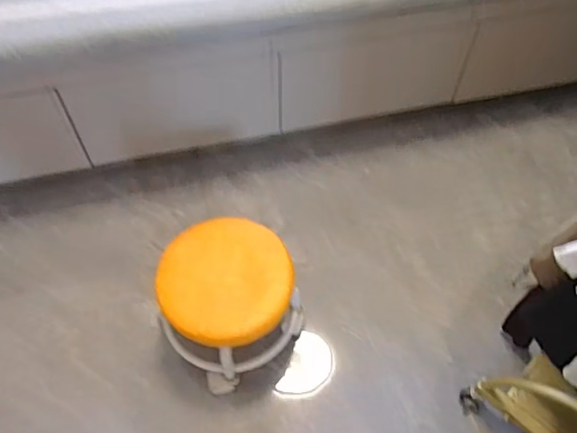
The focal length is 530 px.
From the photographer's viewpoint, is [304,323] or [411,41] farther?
[411,41]

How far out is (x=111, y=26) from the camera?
1.002m

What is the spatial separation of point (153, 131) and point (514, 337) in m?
0.900

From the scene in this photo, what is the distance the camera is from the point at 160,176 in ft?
4.337

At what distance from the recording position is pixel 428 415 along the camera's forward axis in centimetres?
103.7

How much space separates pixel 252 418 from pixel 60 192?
0.694 metres

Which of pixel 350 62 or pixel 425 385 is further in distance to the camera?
pixel 350 62

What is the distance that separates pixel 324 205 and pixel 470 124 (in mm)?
474

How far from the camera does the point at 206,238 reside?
1003 mm

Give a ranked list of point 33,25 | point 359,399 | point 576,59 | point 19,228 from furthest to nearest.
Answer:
1. point 576,59
2. point 19,228
3. point 359,399
4. point 33,25

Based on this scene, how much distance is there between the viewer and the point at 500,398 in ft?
3.245

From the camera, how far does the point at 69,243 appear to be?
1194 millimetres

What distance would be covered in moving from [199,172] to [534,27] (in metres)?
0.873

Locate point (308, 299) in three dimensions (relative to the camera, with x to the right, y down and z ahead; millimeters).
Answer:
(45, 183, 1179)

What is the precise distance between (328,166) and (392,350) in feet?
1.609

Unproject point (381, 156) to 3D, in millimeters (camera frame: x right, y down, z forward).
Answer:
(234, -150, 1338)

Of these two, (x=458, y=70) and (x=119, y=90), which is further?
(x=458, y=70)

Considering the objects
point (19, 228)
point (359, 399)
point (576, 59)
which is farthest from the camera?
point (576, 59)

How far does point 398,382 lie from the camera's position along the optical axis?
1065mm

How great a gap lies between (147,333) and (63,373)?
0.176m

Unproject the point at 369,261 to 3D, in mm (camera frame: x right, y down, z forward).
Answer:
(182, 102, 1207)

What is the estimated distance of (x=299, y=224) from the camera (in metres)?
1.276

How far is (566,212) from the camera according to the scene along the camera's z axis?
1.268m
